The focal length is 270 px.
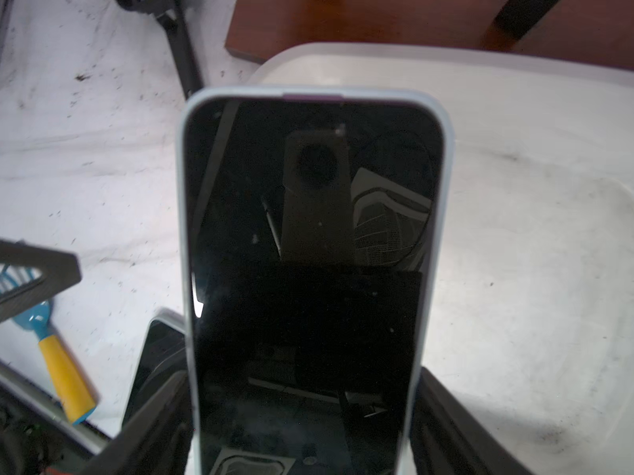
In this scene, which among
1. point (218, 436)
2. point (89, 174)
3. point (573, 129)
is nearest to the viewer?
point (218, 436)

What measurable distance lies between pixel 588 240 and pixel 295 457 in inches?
10.81

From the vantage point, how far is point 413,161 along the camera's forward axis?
0.074m

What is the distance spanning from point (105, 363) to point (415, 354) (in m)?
0.380

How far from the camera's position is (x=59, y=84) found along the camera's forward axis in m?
0.291

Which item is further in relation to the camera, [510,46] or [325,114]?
[510,46]

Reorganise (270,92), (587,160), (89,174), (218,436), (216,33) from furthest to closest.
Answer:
(89,174) > (216,33) > (587,160) > (218,436) > (270,92)

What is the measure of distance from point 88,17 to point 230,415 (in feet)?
1.362

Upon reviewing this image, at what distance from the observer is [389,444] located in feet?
0.309

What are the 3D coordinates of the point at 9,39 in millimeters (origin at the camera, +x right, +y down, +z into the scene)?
(-380, -228, 296)

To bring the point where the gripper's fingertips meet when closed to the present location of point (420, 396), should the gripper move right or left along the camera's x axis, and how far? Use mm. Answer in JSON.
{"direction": "right", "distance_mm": 37}

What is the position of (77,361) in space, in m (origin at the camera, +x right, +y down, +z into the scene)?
(-0.300, 0.144, 0.312)

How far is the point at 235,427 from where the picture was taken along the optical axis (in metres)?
0.092

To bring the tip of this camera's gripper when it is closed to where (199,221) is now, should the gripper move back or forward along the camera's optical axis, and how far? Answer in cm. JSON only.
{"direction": "back", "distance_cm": 1.8}

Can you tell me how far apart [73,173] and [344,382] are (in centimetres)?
38.4

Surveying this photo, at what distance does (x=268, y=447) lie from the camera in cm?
9.5

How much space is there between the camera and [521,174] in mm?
236

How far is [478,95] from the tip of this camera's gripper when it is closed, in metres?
0.217

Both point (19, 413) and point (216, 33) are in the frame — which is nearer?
point (216, 33)

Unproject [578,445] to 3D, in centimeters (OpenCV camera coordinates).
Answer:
(21.6, 16.1, 24.1)

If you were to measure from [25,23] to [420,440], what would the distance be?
527 millimetres

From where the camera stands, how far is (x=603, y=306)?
23.6 centimetres

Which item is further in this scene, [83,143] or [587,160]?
[83,143]

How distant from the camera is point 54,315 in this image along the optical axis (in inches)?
12.31

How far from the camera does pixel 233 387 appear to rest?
90 mm

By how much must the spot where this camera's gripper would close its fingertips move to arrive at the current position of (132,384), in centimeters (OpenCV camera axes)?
(-21.2, 11.2, 20.4)

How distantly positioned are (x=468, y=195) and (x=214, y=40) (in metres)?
0.283
